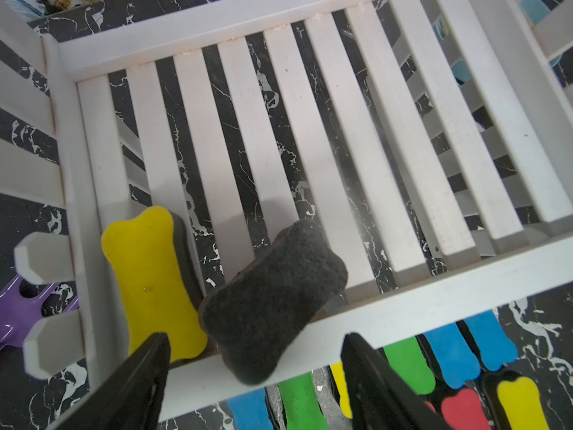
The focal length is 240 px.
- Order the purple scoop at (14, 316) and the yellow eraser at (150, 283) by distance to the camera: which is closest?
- the yellow eraser
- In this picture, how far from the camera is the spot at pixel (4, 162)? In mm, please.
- approximately 82 mm
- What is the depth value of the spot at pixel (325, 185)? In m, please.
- approximately 0.145 m
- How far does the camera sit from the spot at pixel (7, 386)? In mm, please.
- approximately 213 mm
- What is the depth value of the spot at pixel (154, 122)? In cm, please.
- approximately 13.5 cm
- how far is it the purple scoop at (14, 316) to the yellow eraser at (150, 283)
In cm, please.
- approximately 24.6 cm
